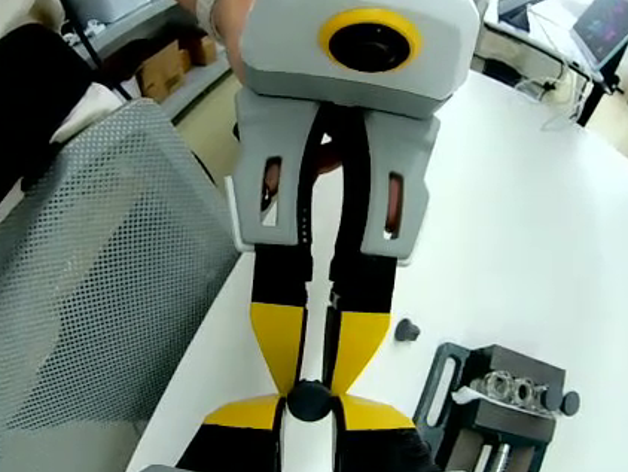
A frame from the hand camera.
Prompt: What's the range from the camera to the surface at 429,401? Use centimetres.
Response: About 20.6 cm

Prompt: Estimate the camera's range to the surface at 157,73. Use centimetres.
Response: About 125.2 cm

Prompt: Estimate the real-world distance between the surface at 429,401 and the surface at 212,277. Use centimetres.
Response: About 21.6 cm

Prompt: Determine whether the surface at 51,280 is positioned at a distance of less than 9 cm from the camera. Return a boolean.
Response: False

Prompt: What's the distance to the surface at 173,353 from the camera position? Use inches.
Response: About 10.3 in

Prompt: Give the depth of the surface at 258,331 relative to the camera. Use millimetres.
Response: About 117 mm

